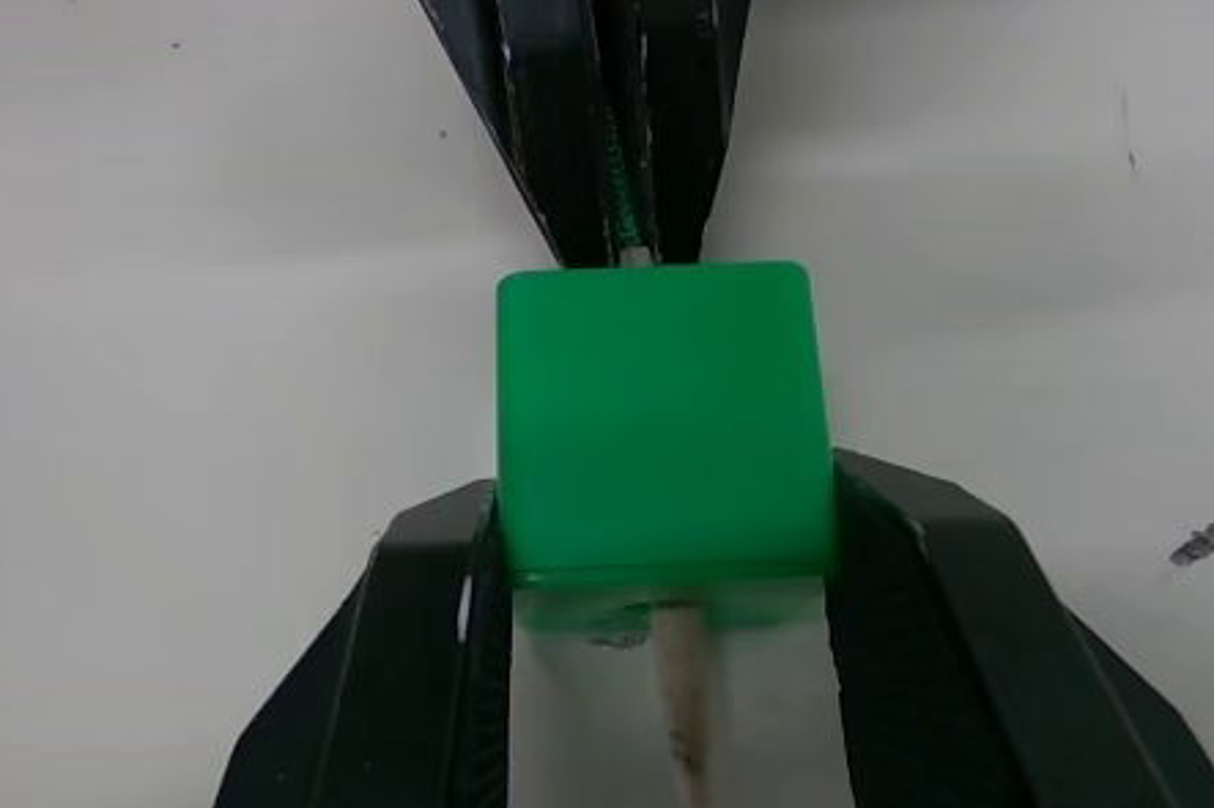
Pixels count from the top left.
How far away from the viewer does the dark green plastic cube sit? Around 86 millimeters.
To grasp the dark green plastic cube, what opening width is needed? Around 26 millimeters.
